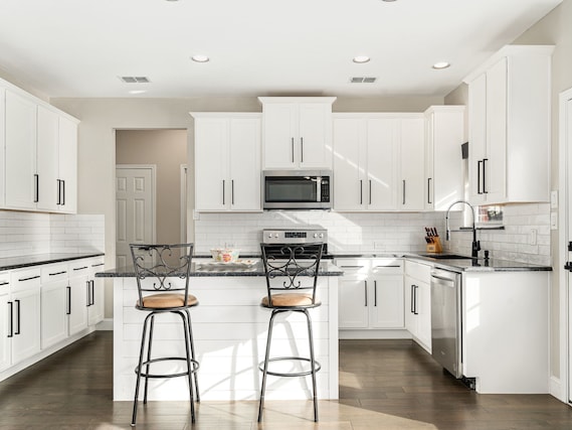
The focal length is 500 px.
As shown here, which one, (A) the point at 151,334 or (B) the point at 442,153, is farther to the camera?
(B) the point at 442,153

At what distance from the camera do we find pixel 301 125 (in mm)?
5386

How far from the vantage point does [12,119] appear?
4361mm

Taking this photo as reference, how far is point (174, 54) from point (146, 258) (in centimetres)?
366

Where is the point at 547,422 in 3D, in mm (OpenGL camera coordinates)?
(1577, -1249, -2999)

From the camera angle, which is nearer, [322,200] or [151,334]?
[151,334]

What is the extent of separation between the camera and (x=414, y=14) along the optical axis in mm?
3564

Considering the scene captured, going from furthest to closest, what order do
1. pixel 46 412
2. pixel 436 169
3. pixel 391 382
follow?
pixel 436 169, pixel 391 382, pixel 46 412

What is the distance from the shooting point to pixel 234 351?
3409mm

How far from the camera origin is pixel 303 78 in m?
5.06

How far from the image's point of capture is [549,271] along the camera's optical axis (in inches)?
138

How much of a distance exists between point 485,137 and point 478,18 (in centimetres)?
89

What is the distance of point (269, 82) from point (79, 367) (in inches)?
128

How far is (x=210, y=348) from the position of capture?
3.41 m

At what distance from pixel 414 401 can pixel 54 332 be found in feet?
10.5

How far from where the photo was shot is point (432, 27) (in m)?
3.81

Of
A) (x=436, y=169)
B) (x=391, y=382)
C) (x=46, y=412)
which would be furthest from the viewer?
(x=436, y=169)

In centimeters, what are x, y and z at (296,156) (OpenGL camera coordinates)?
(11, 63, -539)

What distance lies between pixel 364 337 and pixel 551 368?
6.99 ft

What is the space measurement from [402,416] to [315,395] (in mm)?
573

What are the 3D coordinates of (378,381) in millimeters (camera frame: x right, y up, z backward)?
(716, -1283, -3856)

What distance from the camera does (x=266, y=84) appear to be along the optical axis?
5.27 metres

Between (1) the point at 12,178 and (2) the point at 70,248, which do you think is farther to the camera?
(2) the point at 70,248
